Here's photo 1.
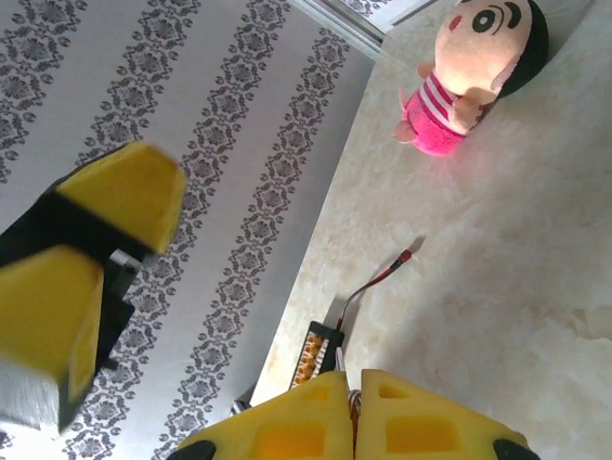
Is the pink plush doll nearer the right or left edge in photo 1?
Right

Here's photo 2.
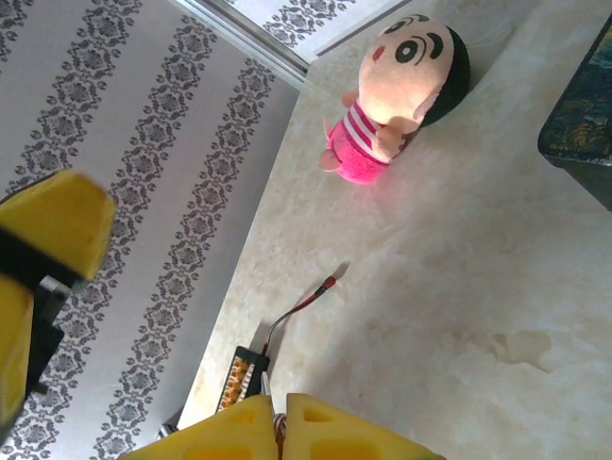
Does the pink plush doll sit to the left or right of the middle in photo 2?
Right

